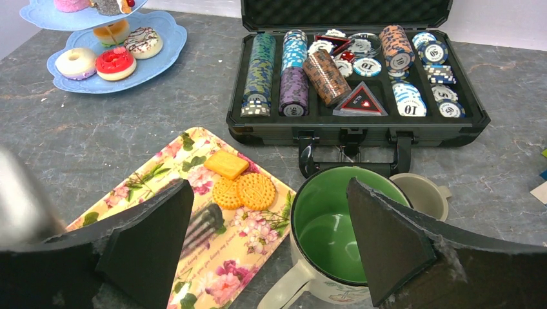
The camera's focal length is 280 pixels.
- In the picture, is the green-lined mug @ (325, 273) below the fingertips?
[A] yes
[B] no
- A
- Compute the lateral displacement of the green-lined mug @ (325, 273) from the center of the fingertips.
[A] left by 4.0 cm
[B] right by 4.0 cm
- B
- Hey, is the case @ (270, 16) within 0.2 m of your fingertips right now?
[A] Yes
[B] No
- B
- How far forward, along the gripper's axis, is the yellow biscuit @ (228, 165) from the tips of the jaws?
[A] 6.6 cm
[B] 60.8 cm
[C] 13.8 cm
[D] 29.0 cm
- C
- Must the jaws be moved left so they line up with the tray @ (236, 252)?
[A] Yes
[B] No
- A
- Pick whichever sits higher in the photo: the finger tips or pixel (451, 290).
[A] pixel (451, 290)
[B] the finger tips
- B
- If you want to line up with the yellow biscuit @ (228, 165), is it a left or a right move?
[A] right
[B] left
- B
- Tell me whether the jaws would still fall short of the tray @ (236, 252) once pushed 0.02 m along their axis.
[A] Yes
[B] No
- A
